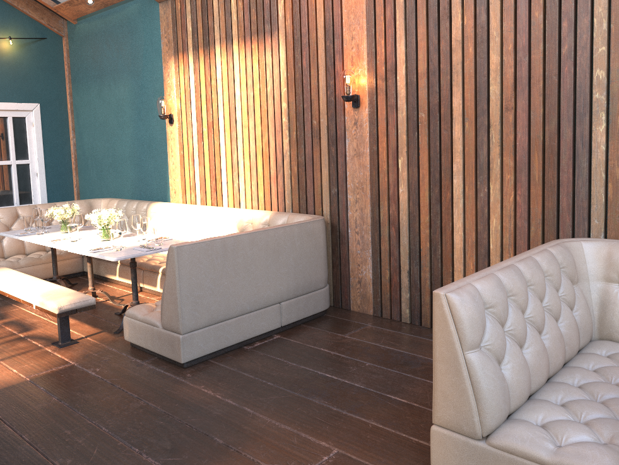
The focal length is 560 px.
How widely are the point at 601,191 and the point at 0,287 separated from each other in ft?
15.7

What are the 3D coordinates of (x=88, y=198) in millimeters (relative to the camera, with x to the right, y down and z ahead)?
(-3315, -516, 8318)

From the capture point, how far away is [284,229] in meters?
4.47

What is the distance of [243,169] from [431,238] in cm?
227

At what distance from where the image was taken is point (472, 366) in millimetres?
2369

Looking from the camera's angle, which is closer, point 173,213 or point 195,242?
point 195,242

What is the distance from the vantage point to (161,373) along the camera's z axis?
3.83m

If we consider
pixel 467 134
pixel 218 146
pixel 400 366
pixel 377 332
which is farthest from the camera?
pixel 218 146

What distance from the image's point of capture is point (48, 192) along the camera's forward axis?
8.20m

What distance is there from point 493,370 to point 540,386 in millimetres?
513

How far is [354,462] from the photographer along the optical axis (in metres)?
2.71

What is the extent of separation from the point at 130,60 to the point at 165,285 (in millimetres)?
4309

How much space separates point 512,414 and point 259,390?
5.10 ft

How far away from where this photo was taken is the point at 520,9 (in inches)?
144

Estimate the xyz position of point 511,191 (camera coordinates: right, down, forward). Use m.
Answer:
(1.41, -0.29, 3.90)

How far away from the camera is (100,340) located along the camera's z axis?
4.50m

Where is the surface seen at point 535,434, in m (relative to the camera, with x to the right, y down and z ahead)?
(0.91, 0.81, 2.30)

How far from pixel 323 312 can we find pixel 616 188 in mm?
2512

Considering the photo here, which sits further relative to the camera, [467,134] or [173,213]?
[173,213]

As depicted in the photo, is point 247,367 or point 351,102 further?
point 351,102

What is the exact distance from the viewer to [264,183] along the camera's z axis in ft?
18.4

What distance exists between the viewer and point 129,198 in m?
7.52

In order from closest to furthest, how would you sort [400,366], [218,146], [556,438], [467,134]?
[556,438]
[400,366]
[467,134]
[218,146]
